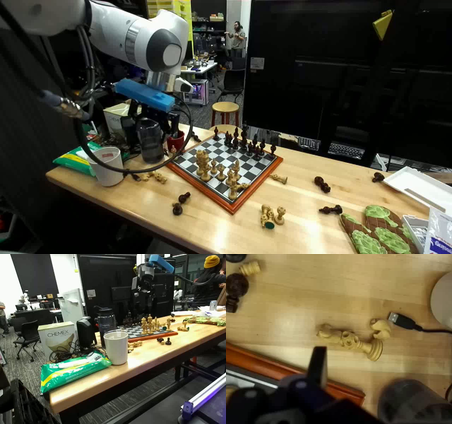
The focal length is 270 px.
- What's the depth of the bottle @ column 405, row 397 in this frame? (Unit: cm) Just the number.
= 37.1
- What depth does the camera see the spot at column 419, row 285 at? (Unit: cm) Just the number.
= 38.2
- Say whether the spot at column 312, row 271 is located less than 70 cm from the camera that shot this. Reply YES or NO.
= YES
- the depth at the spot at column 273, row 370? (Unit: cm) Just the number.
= 34.7
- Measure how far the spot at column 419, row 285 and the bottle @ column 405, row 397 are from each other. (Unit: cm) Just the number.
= 15.7
